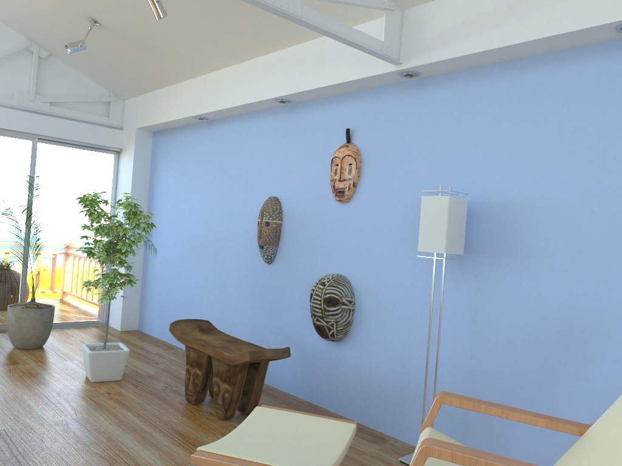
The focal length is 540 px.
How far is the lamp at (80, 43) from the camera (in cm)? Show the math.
Edges: (97, 22), (69, 53)
Physical span: about 36.2 cm
Apparent span = sqrt((97 - 69)^2 + (53 - 22)^2) = 42 px
Depth = focal length * physical span / apparent span = 540 * 36.2 / 42 = 465.4 cm
